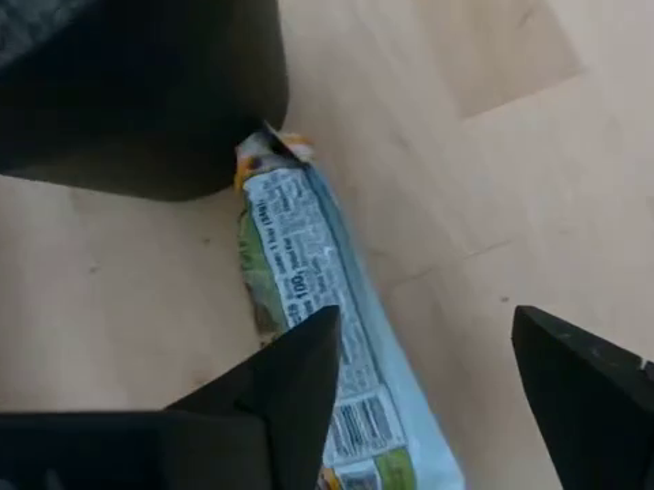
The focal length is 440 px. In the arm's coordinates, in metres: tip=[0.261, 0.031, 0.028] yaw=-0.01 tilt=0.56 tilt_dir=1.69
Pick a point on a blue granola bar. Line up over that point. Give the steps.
Blue granola bar: at (326, 289)
Spot straight below the gripper: (428, 324)
Error right in the image ~ -0.028 m
Error up in the image ~ 0.009 m
Image right, in the arm's axes = (cos(yaw), sin(yaw)) = (cos(-0.01), sin(-0.01)) = (1.000, -0.010)
Image up, in the arm's axes = (-sin(yaw), cos(yaw)) = (0.010, 1.000)
Move = error right * image right + error up * image up = -0.028 * (1.000, -0.010) + 0.009 * (0.010, 1.000) = (-0.028, 0.009) m
New position = tip + move = (0.261, 0.031) + (-0.028, 0.009) = (0.233, 0.040) m
Length of the move = sqrt((-0.028)**2 + 0.009**2) = 0.029 m
Lined up to begin with (within 0.02 m)? 0.029 >= 0.02, so no
